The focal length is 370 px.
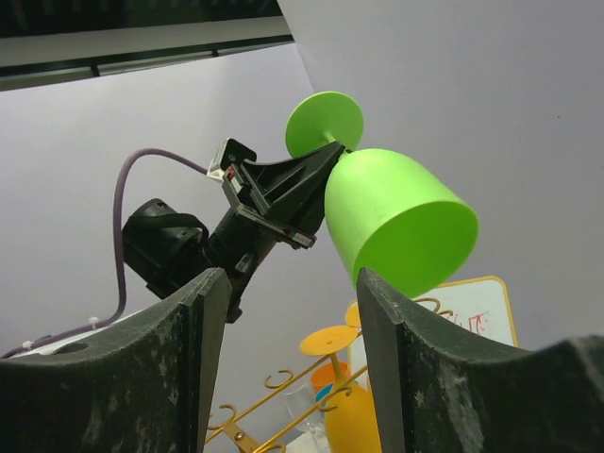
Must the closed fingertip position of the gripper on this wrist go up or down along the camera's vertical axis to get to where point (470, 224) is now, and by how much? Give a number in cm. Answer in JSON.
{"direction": "up", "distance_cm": 2.2}

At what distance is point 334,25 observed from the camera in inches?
33.76

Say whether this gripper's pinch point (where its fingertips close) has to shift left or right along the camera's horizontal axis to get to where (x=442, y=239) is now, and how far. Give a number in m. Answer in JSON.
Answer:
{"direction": "right", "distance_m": 0.082}

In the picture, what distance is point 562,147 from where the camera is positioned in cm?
57.1

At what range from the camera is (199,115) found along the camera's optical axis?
886mm

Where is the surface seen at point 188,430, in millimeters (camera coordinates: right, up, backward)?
(-31, -54, -99)

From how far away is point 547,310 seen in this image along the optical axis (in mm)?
700

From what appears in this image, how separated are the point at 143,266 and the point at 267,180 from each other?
0.502 feet

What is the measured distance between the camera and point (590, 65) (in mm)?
497

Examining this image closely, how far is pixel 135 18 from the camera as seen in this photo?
2471 mm

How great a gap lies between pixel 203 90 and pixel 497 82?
64.4 cm

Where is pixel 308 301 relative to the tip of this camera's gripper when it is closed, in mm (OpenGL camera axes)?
(14, -167, -807)

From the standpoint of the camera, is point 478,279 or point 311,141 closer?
point 311,141

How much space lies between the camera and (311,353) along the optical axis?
43.4 cm

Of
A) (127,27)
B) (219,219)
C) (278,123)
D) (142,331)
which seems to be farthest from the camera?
(127,27)

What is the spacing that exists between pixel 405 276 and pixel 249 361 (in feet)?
2.43

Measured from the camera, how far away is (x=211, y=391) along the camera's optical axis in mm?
123

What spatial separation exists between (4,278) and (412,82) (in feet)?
2.88

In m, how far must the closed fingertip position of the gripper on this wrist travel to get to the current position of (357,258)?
0.06

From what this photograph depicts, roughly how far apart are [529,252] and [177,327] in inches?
29.41

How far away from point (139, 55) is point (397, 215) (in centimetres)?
288.6

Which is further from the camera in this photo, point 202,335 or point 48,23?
point 48,23

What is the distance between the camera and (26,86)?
2244mm

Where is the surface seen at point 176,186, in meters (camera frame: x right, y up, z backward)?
(-0.293, 0.098, -0.847)

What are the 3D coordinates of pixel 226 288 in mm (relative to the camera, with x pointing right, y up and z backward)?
(-31, -23, -147)

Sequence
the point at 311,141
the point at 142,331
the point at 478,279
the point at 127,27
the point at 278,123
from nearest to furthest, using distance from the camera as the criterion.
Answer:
the point at 142,331 → the point at 311,141 → the point at 478,279 → the point at 278,123 → the point at 127,27

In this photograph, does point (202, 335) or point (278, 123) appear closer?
point (202, 335)
